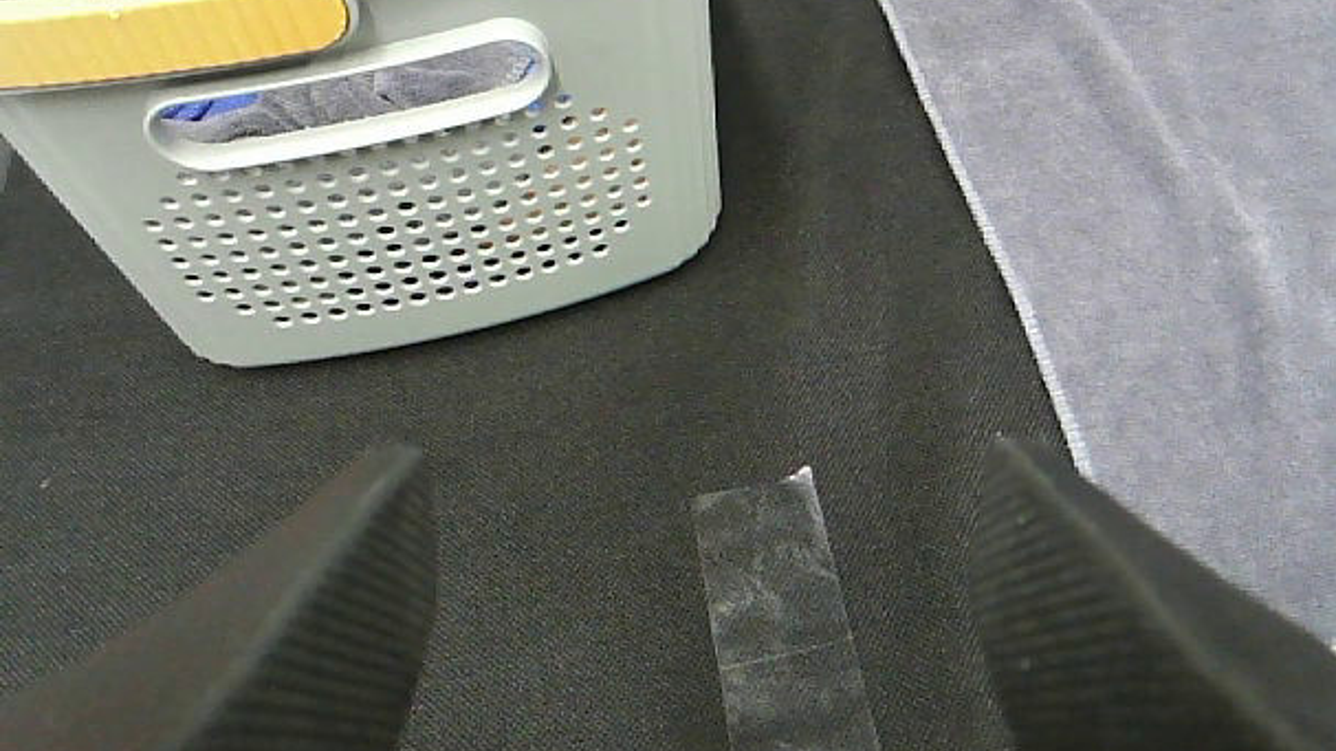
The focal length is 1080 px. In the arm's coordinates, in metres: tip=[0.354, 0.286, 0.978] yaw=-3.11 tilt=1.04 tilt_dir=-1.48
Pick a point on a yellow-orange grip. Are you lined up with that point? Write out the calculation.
Yellow-orange grip: at (179, 31)
Where the gripper would land if lowered vertically: below the image
Offset right in the image ≈ -0.145 m
Offset up in the image ≈ 0.177 m
Image right, in the arm's axes = (cos(yaw), sin(yaw)) = (cos(-3.11), sin(-3.11)) = (-1.000, -0.032)
Image up, in the arm's axes = (-sin(yaw), cos(yaw)) = (0.032, -1.000)
Move = offset right × image right + offset up × image up = -0.145 × (-1.000, -0.032) + 0.177 × (0.032, -1.000) = (0.151, -0.172) m
New position = tip + move = (0.354, 0.286) + (0.151, -0.172) = (0.505, 0.114) m
Distance to move = √(0.151² + (-0.172)²) = 0.229 m
Lined up (within 0.02 m)? 0.229 ≥ 0.02, so no
